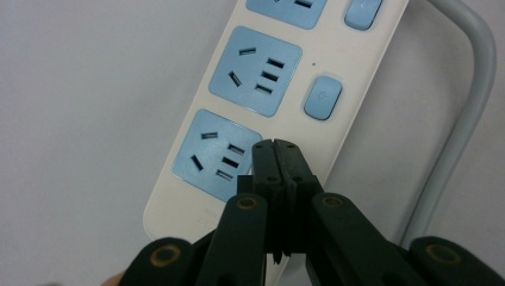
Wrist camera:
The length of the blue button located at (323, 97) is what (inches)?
Roughly 0.7 in.

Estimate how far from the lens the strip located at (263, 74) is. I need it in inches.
Roughly 4.6 in.

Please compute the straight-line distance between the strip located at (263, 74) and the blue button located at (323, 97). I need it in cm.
Roughly 2.8 cm.

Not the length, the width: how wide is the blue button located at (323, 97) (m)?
Roughly 0.011 m.

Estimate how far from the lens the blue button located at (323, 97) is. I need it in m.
Roughly 0.109 m.

